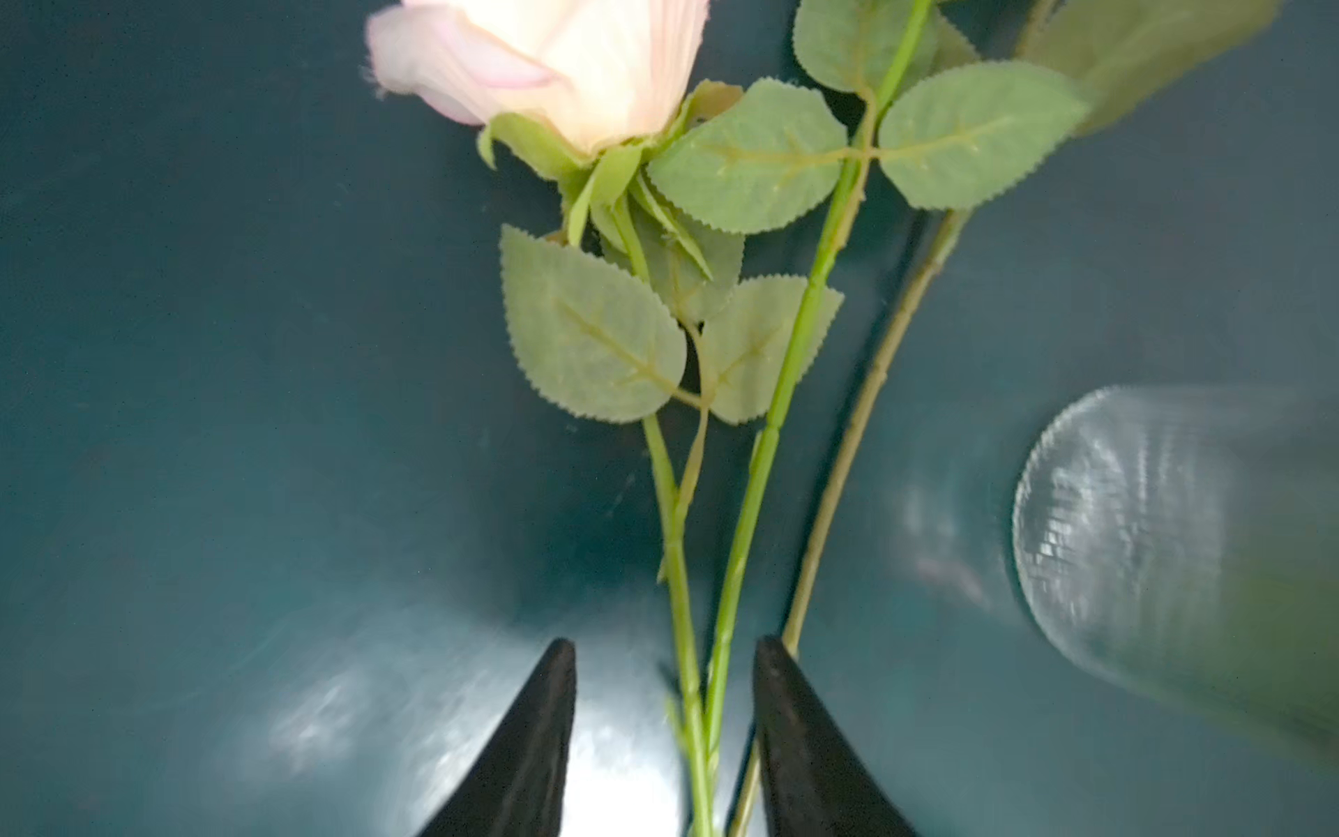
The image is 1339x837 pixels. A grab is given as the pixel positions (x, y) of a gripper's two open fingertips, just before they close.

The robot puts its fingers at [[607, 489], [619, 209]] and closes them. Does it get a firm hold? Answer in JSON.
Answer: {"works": false, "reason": "blocked"}

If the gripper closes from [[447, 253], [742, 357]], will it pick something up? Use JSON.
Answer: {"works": true}

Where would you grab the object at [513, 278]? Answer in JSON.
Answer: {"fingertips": [[432, 292], [744, 365]]}

